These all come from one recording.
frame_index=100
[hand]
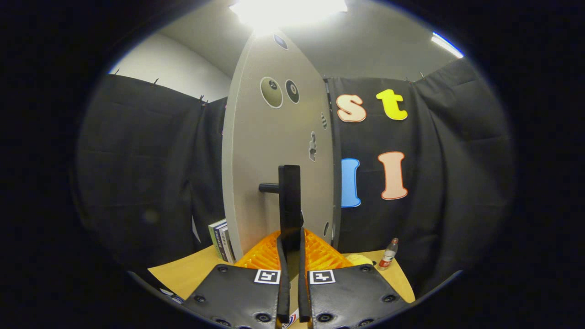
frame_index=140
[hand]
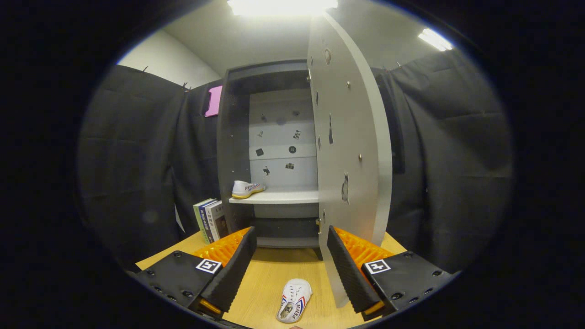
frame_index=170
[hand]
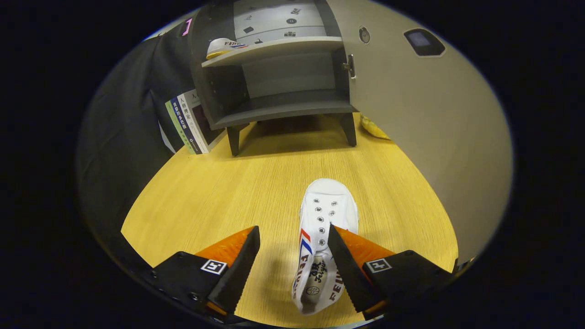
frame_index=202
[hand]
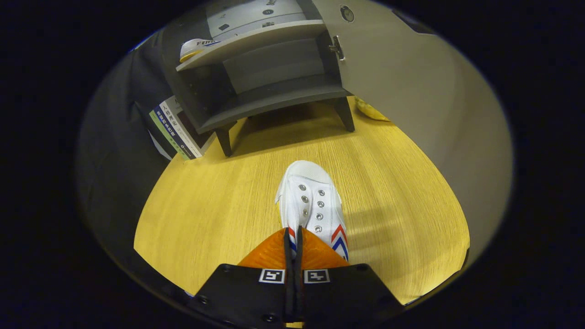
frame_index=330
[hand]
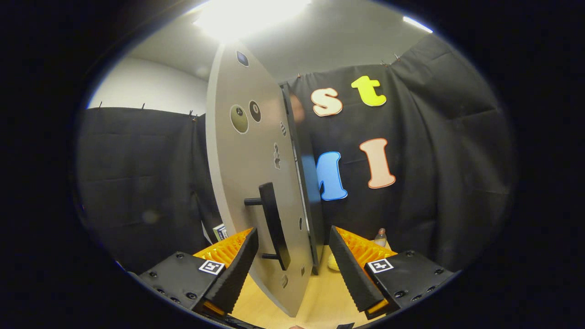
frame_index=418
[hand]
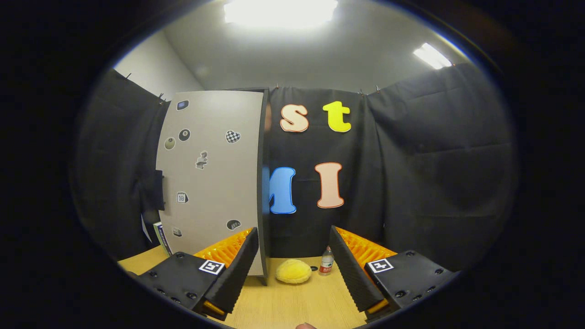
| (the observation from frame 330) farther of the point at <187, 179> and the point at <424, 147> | point at <187, 179> |
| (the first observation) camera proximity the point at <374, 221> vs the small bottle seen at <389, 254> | small bottle seen at <389, 254> |
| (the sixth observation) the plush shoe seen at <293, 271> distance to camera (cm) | 48.3 |
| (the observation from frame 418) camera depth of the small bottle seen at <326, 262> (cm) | 51.5 |
